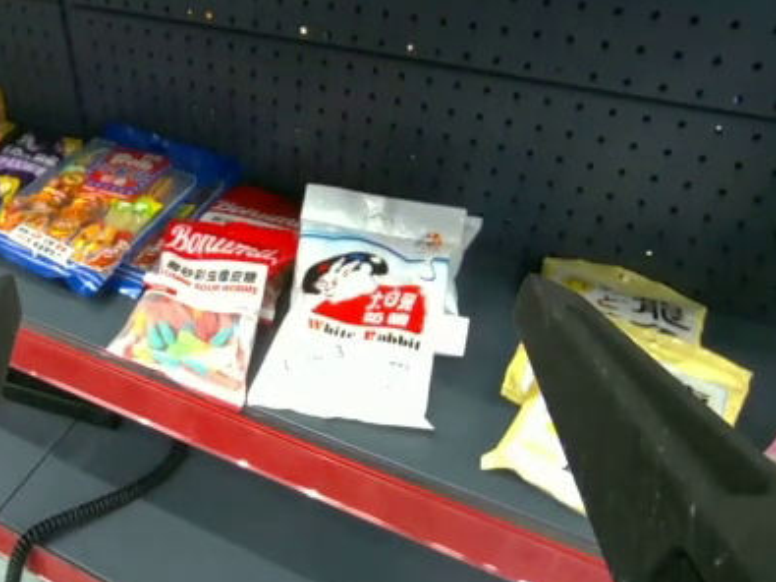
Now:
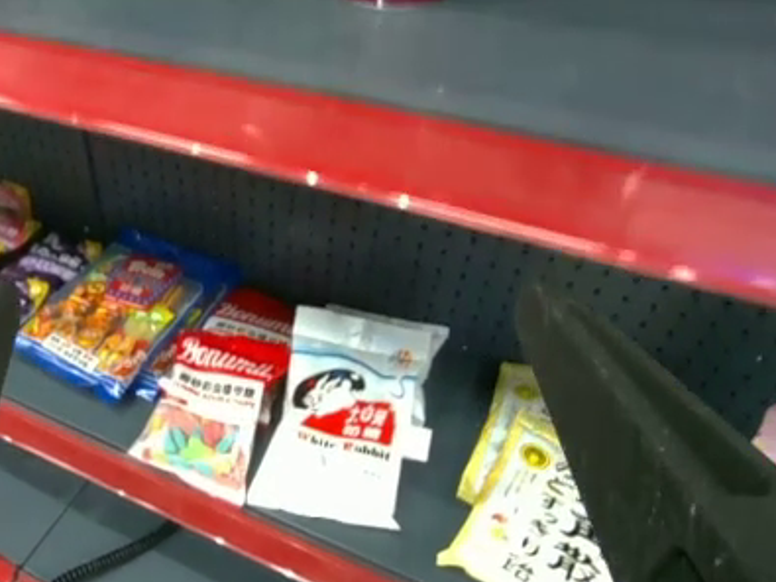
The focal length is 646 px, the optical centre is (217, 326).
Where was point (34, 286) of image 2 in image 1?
[3, 182]
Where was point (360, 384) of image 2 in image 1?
[382, 268]
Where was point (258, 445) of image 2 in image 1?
[260, 341]
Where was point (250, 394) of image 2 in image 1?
[251, 279]
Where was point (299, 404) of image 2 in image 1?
[310, 289]
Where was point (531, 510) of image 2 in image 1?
hidden
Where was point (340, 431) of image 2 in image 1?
[360, 319]
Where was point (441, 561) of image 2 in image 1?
[485, 464]
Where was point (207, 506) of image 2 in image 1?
[204, 411]
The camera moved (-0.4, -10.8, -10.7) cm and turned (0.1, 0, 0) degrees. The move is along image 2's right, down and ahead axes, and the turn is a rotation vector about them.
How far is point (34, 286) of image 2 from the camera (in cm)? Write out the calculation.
Same point in image 1: (3, 182)
Lens distortion: small
Corrected for the turn = (3, 182) rotated by (-0.1, 0, 0) degrees = (3, 183)
Disparity in y = 183 - 286 = -103 px
Pixels from centre = 183 - 326 = -143 px
Depth = (focal length * move down - pixels from centre * move ahead) / disparity = (646 * (-10.8) - (-143) * (-10.7)) / (-103) = (-6976.8 - 1530.1) / (-103) = -8506.9 / (-103) = 82.6 cm
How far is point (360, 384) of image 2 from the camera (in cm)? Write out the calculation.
Same point in image 1: (382, 268)
Lens distortion: small
Corrected for the turn = (382, 268) rotated by (-0.1, 0, 0) degrees = (382, 269)
Disparity in y = 269 - 384 = -115 px
Pixels from centre = 269 - 326 = -57 px
Depth = (focal length * move down - pixels from centre * move ahead) / disparity = (646 * (-10.8) - (-57) * (-10.7)) / (-115) = (-6976.8 - 609.9) / (-115) = -7586.7 / (-115) = 66.0 cm
